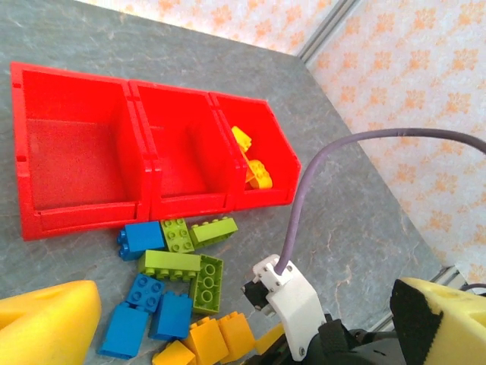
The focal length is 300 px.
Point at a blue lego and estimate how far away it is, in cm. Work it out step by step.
Location: (122, 340)
Edges: (108, 326), (141, 339)
Apparent size = sqrt((141 - 108)**2 + (339 - 326)**2) = 35 px
Physical size ~ 3.3 cm
Depth = focal length * physical size / apparent size = 300 * 3.3 / 35 = 28.3 cm
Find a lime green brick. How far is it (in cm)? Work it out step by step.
Location: (205, 292)
Edges: (203, 313), (208, 256)
Apparent size = sqrt((208 - 203)**2 + (313 - 256)**2) = 57 px
Physical size ~ 6.8 cm
Depth = focal length * physical size / apparent size = 300 * 6.8 / 57 = 35.8 cm
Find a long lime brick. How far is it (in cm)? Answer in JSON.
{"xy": [208, 233], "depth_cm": 37.6}
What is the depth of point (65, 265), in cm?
30.4
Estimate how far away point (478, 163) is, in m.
0.67
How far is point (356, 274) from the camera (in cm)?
52.2
